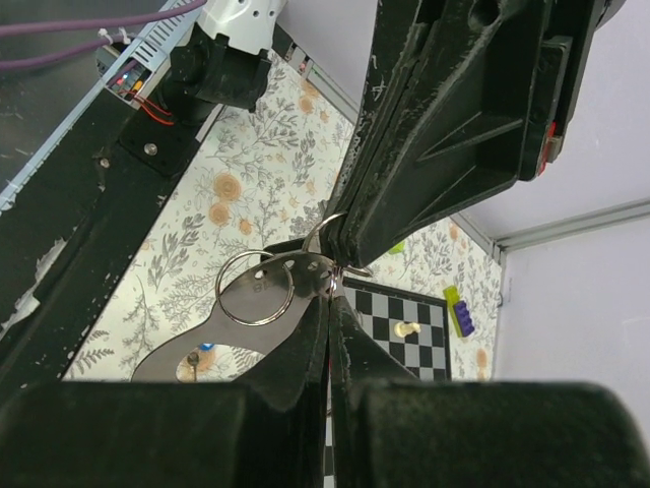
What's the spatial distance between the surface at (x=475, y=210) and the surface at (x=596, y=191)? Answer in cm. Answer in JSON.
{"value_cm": 24.6}
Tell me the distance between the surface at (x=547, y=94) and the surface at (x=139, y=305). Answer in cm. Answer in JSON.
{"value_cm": 43.9}
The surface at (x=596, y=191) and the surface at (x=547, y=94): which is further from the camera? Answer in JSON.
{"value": "surface at (x=596, y=191)"}
